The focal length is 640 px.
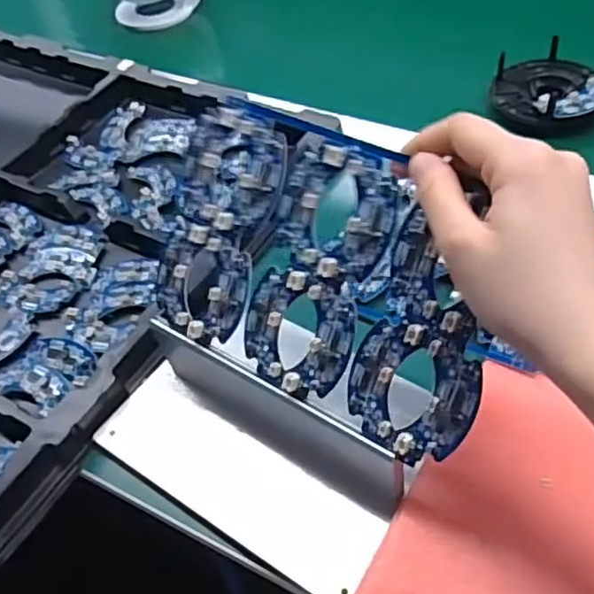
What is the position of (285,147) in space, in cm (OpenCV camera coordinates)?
(-0.5, -7.7, 34.5)

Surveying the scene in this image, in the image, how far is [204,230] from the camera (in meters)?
0.370

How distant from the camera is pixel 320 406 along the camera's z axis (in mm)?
339

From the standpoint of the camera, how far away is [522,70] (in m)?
0.600

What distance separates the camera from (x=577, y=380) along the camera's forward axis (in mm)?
236

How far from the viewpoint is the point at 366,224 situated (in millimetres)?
318

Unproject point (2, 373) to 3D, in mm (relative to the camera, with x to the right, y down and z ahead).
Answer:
(-205, 55, 465)

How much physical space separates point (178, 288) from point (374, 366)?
0.438 feet

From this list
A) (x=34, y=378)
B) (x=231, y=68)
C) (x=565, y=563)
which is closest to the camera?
(x=565, y=563)

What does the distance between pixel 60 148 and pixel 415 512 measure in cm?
48.3

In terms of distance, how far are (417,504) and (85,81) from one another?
0.562 m

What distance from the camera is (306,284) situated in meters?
0.337

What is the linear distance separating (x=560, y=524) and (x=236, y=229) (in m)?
0.239

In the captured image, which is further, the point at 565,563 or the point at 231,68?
the point at 231,68

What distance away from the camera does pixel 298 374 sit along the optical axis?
34.4 cm

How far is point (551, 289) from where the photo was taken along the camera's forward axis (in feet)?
0.789

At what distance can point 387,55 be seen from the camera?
2.639 ft

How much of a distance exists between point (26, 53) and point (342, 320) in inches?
22.78

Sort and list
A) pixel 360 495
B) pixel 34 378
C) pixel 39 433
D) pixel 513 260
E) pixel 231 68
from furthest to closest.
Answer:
pixel 231 68, pixel 34 378, pixel 39 433, pixel 360 495, pixel 513 260

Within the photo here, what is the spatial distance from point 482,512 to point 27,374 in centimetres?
31.8

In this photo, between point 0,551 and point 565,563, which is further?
point 0,551

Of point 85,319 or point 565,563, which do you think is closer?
point 565,563

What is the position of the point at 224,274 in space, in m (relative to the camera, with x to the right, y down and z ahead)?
(-0.040, -0.011, 0.369)
